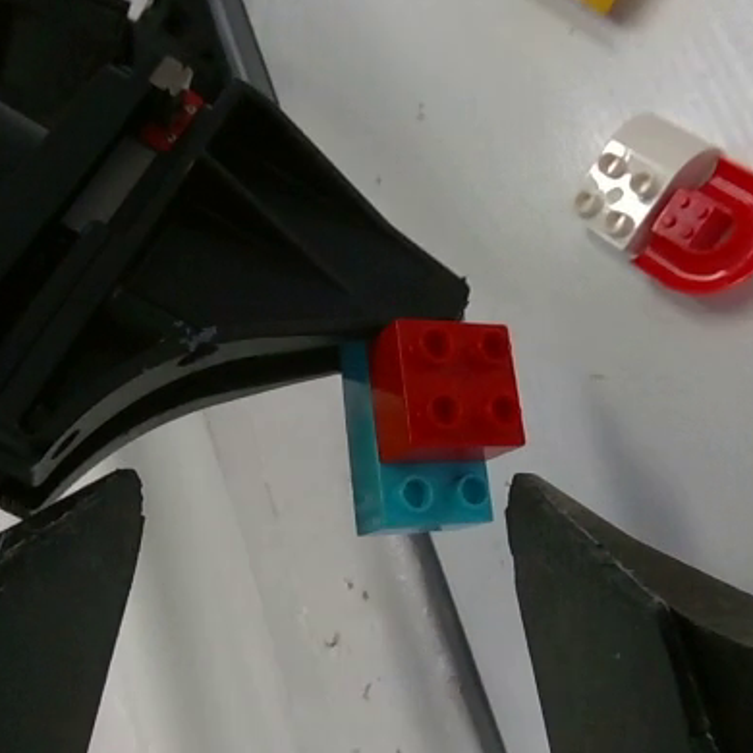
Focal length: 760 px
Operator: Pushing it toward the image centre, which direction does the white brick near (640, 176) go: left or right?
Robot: left
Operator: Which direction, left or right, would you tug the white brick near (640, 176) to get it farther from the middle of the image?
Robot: right
